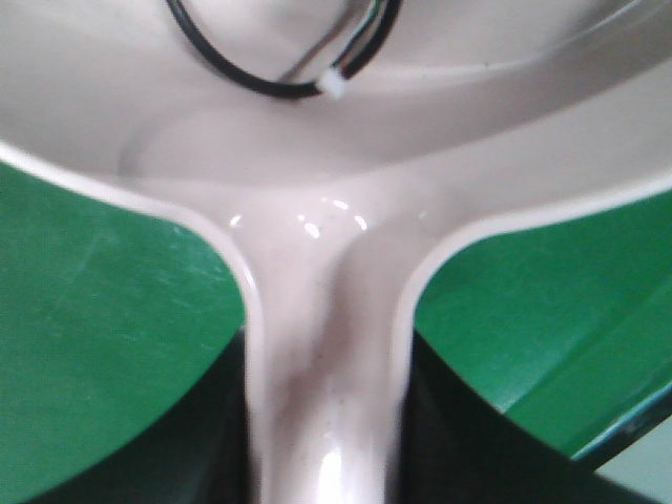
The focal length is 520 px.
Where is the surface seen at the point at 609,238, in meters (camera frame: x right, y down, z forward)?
(0.099, 0.003, 0.178)

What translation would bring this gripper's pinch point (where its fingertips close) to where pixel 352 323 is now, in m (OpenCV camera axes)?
(0.007, -0.008, 0.002)

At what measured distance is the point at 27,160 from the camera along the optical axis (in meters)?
0.088

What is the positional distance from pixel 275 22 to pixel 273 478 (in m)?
0.114

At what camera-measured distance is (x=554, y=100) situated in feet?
0.437

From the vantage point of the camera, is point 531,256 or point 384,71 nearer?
point 384,71

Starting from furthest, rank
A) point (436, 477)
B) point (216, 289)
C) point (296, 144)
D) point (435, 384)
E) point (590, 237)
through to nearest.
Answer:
point (216, 289), point (590, 237), point (296, 144), point (435, 384), point (436, 477)

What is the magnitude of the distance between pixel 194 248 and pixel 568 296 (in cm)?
13.7

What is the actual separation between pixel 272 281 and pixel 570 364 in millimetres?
148

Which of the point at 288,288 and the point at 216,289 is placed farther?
the point at 216,289

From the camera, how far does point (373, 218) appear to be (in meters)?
0.124

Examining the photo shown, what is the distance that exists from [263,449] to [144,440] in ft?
0.053

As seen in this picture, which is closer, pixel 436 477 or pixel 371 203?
pixel 436 477

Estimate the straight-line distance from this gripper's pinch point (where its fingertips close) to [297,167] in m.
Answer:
0.047

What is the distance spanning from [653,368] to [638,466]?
2.27 inches

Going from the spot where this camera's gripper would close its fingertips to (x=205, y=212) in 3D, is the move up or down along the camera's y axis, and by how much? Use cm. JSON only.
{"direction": "up", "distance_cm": 3.4}

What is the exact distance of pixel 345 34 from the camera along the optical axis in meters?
0.145

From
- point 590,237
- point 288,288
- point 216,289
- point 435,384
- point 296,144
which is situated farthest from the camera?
point 216,289

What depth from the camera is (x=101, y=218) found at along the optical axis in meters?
0.191

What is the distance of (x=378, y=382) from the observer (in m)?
0.088

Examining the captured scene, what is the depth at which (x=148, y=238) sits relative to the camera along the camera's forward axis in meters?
0.192

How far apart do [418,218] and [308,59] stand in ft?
0.193

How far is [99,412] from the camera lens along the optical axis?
247 millimetres

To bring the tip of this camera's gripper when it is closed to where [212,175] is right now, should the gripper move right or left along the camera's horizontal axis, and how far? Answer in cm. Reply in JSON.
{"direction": "left", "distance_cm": 2.6}

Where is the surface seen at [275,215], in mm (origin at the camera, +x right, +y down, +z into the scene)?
(-10, -3, 119)

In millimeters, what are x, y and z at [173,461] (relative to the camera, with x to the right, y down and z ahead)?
(-19, 30, 67)

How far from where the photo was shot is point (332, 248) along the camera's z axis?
0.392ft
